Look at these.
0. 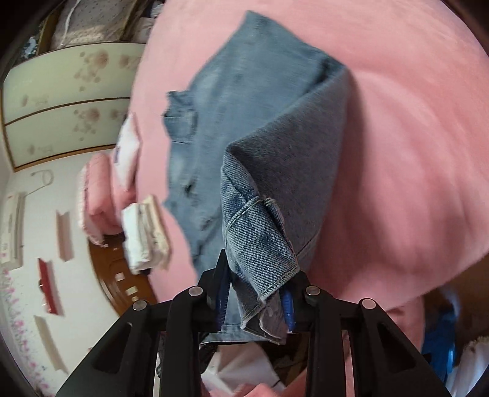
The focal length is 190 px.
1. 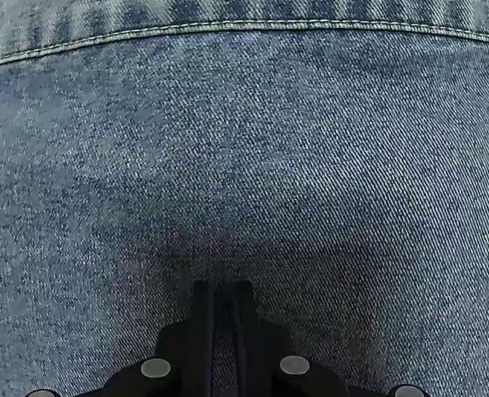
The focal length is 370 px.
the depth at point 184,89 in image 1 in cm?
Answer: approx. 14.1 centimeters
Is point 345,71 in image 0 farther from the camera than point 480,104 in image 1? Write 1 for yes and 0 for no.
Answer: 1
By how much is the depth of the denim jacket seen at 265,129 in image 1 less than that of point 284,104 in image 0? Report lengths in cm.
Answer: 18.3 centimeters
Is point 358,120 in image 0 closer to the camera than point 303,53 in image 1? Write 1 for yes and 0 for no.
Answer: 0
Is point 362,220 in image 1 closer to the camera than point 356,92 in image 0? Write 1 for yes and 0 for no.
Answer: 1
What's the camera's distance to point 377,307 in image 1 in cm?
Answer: approx. 11.1 centimeters
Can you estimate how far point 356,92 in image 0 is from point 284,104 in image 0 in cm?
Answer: approx. 13.9 centimeters
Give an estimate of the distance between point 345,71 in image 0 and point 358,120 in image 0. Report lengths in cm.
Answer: approx. 8.8 centimeters
